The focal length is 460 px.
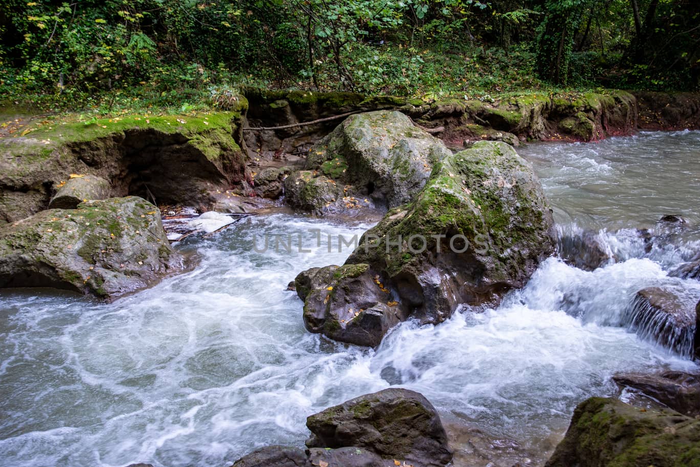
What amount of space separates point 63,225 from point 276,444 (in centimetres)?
519

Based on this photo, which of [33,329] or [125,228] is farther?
[125,228]

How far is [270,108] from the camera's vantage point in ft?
41.6

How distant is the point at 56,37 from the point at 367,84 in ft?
26.9

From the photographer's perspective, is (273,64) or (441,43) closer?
(273,64)

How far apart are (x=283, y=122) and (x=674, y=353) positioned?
409 inches

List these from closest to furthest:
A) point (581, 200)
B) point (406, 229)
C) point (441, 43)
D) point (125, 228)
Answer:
point (406, 229) → point (125, 228) → point (581, 200) → point (441, 43)

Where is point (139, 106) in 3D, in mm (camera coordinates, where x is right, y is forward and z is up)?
(-4935, 11185, 2976)

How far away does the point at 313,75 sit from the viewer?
45.2ft

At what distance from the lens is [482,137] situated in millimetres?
13322

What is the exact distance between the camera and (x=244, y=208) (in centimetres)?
1029

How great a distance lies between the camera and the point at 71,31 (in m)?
12.1

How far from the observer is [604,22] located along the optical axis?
62.1 ft

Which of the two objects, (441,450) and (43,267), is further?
(43,267)

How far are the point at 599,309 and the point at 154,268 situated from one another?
6.64m

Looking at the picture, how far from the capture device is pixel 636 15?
16.4m

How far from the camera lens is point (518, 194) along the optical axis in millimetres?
6626

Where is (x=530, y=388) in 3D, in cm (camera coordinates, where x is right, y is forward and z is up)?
(189, 476, -162)

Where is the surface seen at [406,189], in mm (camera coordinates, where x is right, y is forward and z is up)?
(1175, 9577, 899)

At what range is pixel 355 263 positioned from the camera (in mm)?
6379

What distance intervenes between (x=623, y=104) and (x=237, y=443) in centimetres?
1624

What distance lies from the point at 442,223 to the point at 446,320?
125cm

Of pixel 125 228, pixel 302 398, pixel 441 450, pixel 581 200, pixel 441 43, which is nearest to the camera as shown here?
pixel 441 450
